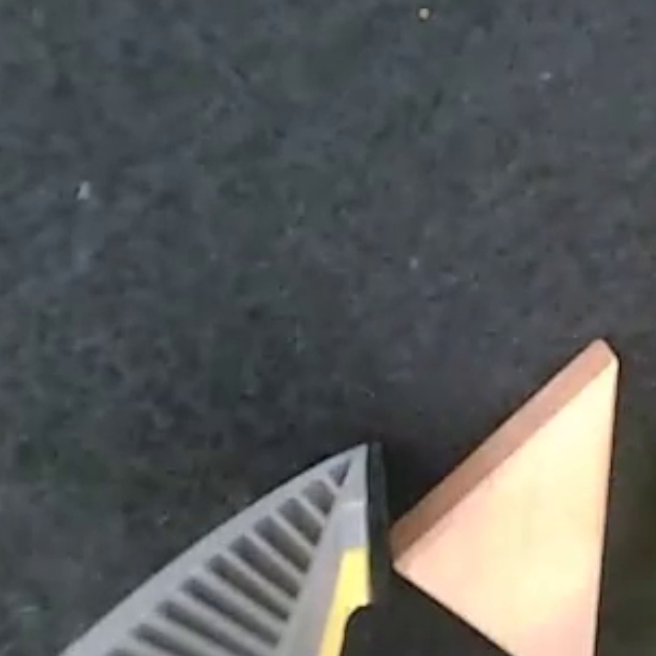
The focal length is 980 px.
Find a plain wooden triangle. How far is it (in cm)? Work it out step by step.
Location: (516, 533)
Edge pixels: (412, 509), (604, 525)
Size in pixels = sqrt((604 - 412)**2 + (525 - 509)**2) = 193 px
Physical size ~ 2.6 cm
Depth = focal length * physical size / size in pixels = 980 * 2.6 / 193 = 13.2 cm
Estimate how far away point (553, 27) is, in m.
0.115
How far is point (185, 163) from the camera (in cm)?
11.3
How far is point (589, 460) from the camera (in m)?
0.130
